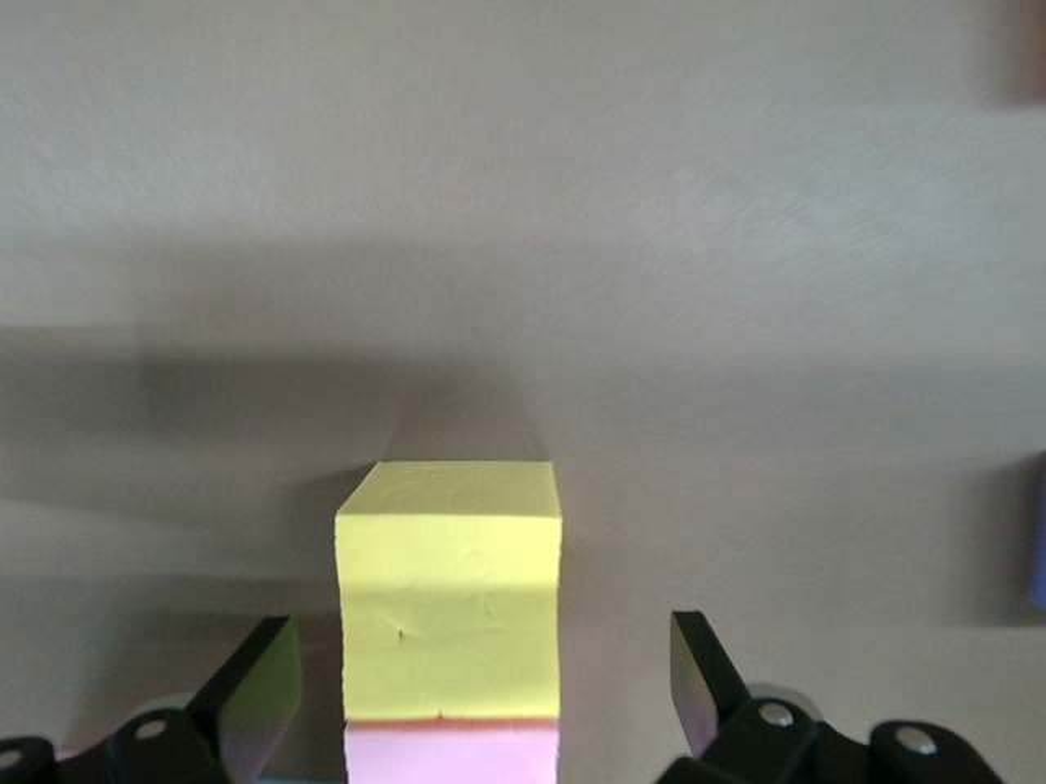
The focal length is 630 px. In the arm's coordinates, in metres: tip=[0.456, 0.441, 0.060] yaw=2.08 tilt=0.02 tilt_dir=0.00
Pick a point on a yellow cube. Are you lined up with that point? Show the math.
Yellow cube: at (450, 611)
Going straight down, the gripper lands at: (486, 612)
Gap right in the image: about -0.010 m
Gap up in the image: about 0.000 m
Image right, in the arm's axes = (cos(yaw), sin(yaw)) = (cos(2.08), sin(2.08)) = (-0.487, 0.873)
Image up, in the arm's axes = (-sin(yaw), cos(yaw)) = (-0.873, -0.487)
Move = gap right * image right + gap up * image up = -0.010 * (-0.487, 0.873) + 0.000 * (-0.873, -0.487) = (0.005, -0.009) m
New position = tip + move = (0.456, 0.441) + (0.005, -0.009) = (0.461, 0.432) m
Length of the move = sqrt(0.005^2 + (-0.009)^2) = 0.010 m
Lined up (within 0.02 m)? 0.010 < 0.02, so yes
